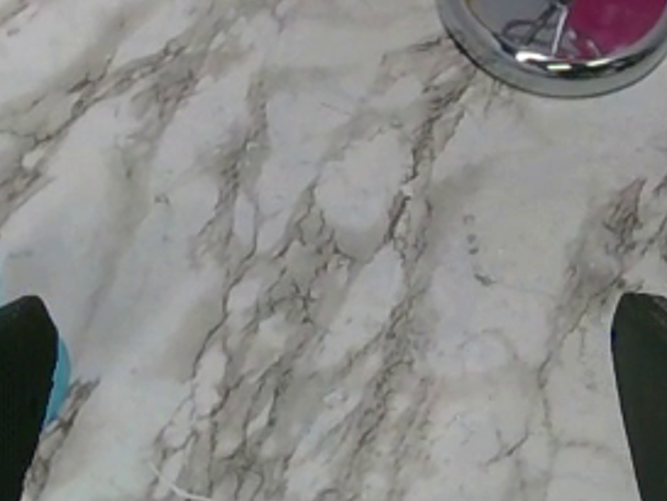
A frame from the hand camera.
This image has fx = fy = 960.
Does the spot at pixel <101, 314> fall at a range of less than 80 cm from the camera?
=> yes
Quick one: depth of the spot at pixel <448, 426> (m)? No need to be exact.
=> 0.46
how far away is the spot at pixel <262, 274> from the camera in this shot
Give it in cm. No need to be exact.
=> 50
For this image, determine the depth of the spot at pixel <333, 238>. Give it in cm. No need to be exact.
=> 51
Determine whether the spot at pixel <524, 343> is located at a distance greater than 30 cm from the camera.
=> yes
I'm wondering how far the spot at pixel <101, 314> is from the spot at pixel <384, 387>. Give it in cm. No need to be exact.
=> 15
